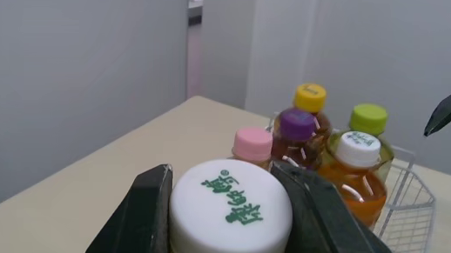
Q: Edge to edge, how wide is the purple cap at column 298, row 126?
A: Something like 3.2 centimetres.
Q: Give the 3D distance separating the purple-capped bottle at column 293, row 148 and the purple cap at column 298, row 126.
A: Best guess: 2.3 centimetres.
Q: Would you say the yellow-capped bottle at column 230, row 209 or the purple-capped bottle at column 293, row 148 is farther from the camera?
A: The purple-capped bottle, I'd say.
